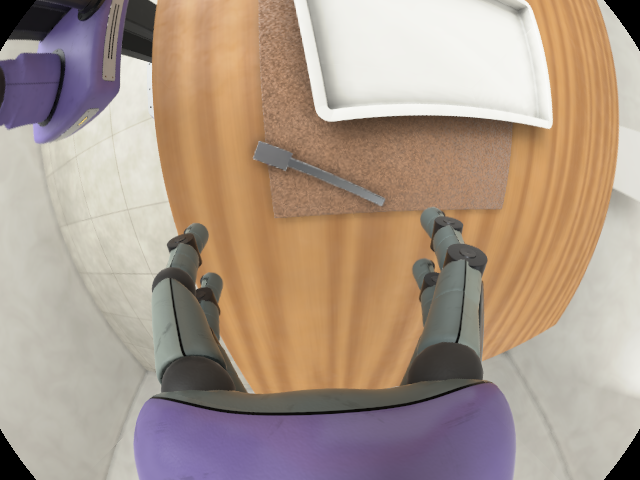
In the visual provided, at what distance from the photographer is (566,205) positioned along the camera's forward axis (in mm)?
356

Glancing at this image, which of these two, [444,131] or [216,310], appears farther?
[444,131]

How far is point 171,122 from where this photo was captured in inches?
10.58

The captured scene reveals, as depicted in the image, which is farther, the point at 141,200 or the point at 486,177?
the point at 141,200

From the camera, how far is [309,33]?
0.194m

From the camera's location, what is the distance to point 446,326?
0.046 metres

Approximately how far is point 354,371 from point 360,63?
71.7 cm

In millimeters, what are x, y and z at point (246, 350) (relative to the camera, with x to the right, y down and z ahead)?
(-191, 287, 512)

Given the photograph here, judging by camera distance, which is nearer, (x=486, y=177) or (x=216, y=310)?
(x=216, y=310)

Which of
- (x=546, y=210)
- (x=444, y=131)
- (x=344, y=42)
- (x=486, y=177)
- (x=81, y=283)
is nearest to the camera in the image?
(x=344, y=42)

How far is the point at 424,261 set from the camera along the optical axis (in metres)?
0.137

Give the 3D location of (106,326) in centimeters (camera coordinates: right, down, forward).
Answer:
(-237.5, 96.2, 154.4)

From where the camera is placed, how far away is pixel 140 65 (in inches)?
26.86

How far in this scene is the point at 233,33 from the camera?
0.214m

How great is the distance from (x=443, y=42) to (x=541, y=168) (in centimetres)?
36.1

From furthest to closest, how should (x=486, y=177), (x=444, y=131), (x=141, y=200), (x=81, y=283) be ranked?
(x=81, y=283) > (x=141, y=200) > (x=486, y=177) > (x=444, y=131)

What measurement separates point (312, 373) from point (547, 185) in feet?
2.666

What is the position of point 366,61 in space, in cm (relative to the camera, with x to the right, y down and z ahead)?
(6.5, -24.9, 23.8)

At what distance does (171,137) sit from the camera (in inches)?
11.03

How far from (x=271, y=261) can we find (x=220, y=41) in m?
0.382

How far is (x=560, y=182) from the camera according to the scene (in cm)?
32.6

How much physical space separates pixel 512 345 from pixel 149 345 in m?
2.945

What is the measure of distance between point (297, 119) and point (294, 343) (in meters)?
0.472
